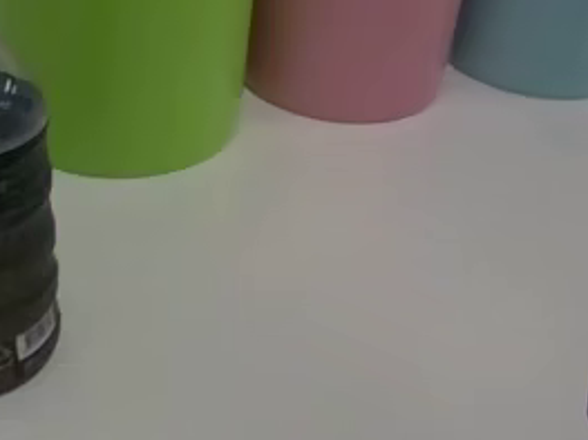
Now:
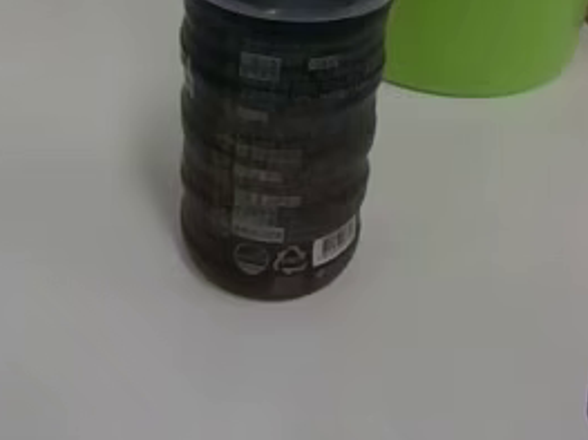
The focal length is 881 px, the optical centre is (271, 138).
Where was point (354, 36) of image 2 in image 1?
[15, 164]
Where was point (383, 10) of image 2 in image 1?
[39, 136]
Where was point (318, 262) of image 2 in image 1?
[24, 355]
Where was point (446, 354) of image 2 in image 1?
[145, 410]
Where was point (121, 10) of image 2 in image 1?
out of view
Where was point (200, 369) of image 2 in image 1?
out of view
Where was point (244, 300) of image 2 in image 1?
out of view
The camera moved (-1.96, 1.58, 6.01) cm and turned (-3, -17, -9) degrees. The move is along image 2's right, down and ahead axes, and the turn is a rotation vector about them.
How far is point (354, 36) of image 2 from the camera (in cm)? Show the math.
In image 1: (15, 164)
Lens distortion: small
Without the rotation = (15, 164) rotated by (3, 17, 9) degrees = (285, 99)
Parallax in x = 285 − 354 = -69 px
Pixels from centre = 285 − 271 = 14 px
Depth = (focal length × move right − pixels from centre × move ahead) / parallax = (881 × (-1.96) − 14 × 6.01) / (-69) = (-1726.76 − 84.14) / (-69) = -1810.9 / (-69) = 26.2 cm
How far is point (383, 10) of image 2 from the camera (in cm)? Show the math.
In image 1: (39, 136)
Lens distortion: small
Without the rotation = (39, 136) rotated by (3, 17, 9) degrees = (311, 75)
Parallax in x = 311 − 383 = -72 px
Pixels from centre = 311 − 271 = 40 px
Depth = (focal length × move right − pixels from centre × move ahead) / parallax = (881 × (-1.96) − 40 × 6.01) / (-72) = (-1726.76 − 240.4) / (-72) = -1967.16 / (-72) = 27.3 cm
